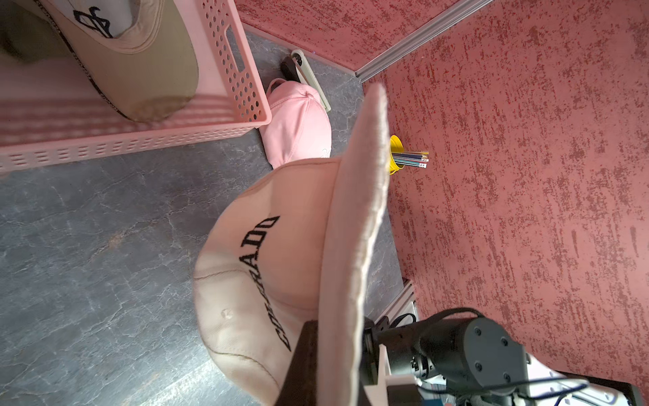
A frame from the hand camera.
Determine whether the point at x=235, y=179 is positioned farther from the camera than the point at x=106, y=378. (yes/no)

yes

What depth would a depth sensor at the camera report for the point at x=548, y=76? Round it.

54 centimetres

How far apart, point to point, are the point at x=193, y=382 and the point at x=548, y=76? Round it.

91 centimetres

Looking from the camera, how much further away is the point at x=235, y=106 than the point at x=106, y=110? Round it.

12 centimetres

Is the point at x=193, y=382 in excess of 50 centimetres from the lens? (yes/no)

no

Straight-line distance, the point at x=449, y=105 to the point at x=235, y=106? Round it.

61 centimetres

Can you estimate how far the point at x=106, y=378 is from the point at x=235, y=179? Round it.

29 centimetres

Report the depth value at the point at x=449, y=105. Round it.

68 centimetres

